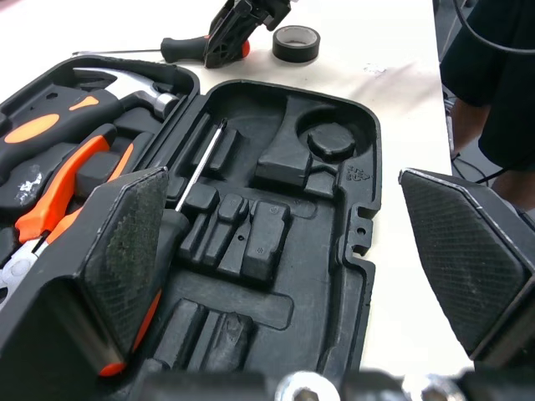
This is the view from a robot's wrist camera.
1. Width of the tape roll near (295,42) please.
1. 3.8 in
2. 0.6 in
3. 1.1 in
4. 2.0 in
4
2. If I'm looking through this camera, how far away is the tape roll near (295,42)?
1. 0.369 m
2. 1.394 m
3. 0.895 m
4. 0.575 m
1
